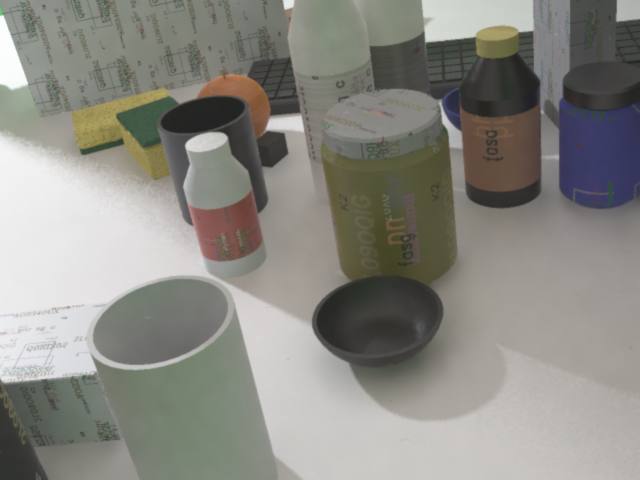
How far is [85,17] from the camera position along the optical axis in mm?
907

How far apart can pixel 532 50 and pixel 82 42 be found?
484 millimetres

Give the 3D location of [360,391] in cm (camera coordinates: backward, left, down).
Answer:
(-49.5, -2.4, 9.0)

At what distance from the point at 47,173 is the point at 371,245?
414mm

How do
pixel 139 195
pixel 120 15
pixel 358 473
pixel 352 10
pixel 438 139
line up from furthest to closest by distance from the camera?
pixel 120 15 → pixel 139 195 → pixel 352 10 → pixel 438 139 → pixel 358 473

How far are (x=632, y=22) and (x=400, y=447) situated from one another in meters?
0.613

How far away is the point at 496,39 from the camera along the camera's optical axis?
586mm

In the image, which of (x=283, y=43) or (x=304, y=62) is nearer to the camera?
(x=304, y=62)

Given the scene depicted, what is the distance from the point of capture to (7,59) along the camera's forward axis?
3.817ft

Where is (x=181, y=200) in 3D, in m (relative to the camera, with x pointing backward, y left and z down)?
(-0.684, 0.113, -0.032)

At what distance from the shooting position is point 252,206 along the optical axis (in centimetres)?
60.4

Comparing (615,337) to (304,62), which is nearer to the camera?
(615,337)

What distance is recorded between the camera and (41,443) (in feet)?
1.622

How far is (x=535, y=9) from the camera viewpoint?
0.736 meters

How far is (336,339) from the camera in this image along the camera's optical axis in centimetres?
52.6

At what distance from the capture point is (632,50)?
2.673 ft

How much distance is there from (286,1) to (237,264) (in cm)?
68.3
